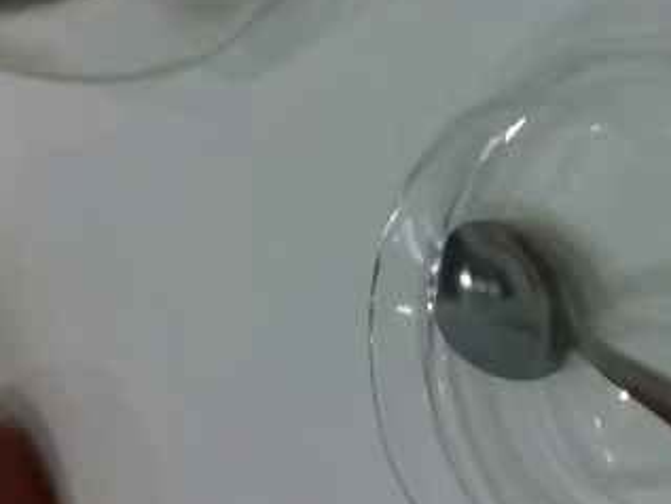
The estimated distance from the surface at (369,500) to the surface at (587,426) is 63 mm.
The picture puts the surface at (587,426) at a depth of 209 mm.
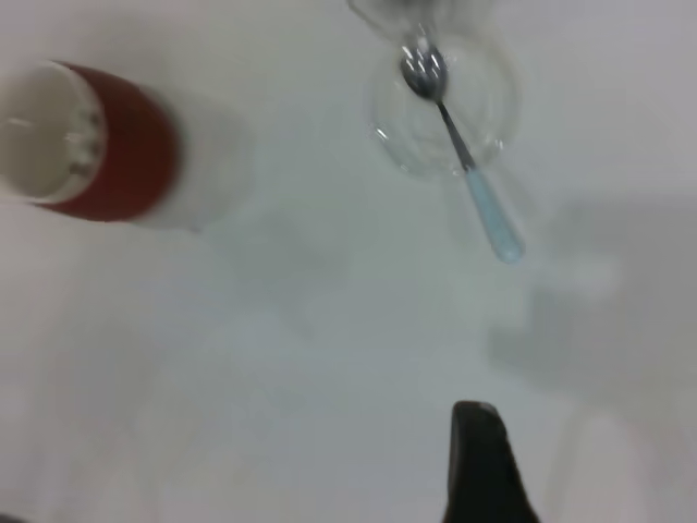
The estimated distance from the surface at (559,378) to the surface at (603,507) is 82 mm.
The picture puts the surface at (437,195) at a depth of 418 mm.
